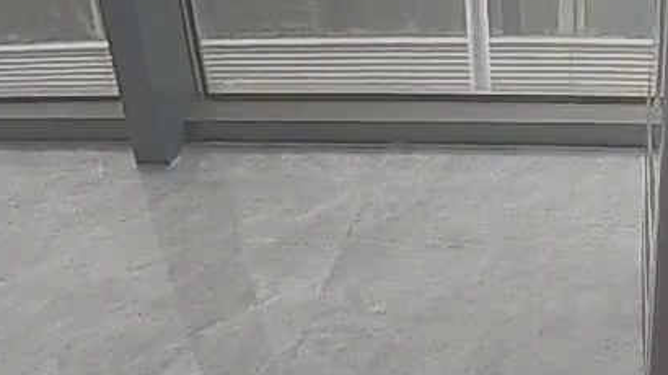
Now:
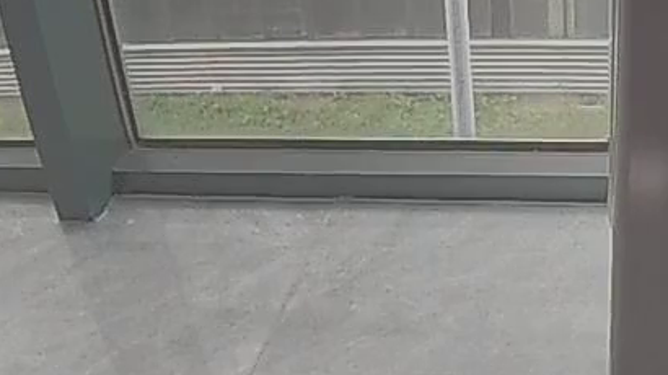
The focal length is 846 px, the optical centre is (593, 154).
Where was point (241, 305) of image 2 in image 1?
[312, 229]
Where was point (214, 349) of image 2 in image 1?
[290, 264]
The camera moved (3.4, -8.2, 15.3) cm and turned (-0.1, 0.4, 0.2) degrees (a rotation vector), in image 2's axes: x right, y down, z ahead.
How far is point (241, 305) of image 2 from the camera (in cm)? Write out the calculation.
Match in image 1: (312, 229)
Lens distortion: too large to triangulate
Depth ≈ 99.1 cm
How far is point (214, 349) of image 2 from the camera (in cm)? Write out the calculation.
Match in image 1: (290, 264)
Lens distortion: too large to triangulate
Depth ≈ 92.1 cm
